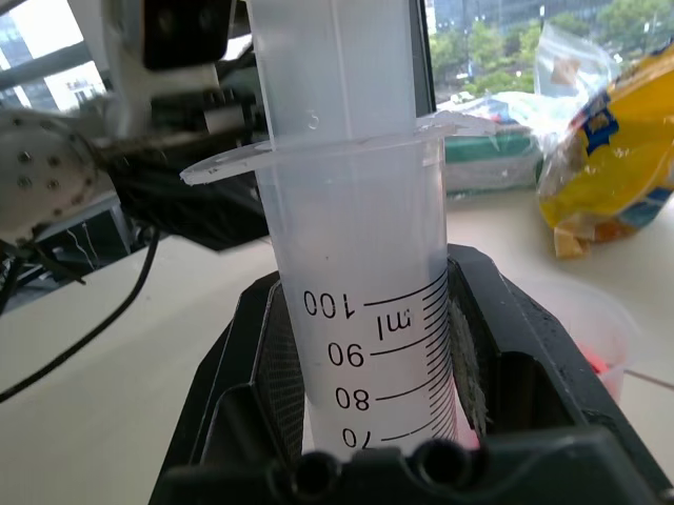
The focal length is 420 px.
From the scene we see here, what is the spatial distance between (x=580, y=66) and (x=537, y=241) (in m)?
0.166

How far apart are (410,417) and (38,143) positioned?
0.695ft

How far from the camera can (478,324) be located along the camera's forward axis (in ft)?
0.224

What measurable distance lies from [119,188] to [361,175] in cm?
13.4

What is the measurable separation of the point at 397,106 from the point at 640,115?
319 millimetres

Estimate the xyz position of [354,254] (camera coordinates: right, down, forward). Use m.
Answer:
(0.004, 0.001, 0.073)

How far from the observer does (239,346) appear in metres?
0.070

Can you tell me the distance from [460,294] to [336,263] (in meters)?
0.025

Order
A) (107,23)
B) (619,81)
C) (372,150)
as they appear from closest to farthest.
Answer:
1. (372,150)
2. (107,23)
3. (619,81)

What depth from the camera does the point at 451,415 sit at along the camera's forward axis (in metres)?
0.094

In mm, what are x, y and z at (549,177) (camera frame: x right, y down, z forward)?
(190, -65, 366)

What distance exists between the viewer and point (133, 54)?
0.517 ft

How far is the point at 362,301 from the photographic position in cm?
7.6

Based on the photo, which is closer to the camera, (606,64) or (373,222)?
(373,222)

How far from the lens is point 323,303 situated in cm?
7.7

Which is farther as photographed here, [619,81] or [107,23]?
[619,81]

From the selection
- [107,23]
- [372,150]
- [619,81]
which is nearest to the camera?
[372,150]

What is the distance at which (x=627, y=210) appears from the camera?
330 mm

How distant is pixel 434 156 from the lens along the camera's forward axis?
0.242 feet

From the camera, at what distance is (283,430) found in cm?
6.9

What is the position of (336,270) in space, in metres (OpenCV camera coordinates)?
(0.001, 0.004, 0.074)
